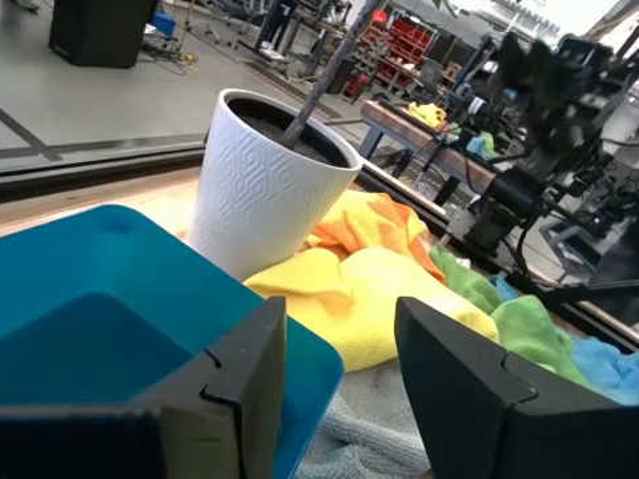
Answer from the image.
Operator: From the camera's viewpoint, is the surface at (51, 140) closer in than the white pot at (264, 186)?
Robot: no
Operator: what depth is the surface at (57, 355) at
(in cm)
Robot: 25 centimeters
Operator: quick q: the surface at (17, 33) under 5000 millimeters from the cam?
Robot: yes
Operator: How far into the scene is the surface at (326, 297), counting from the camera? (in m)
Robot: 0.34 meters
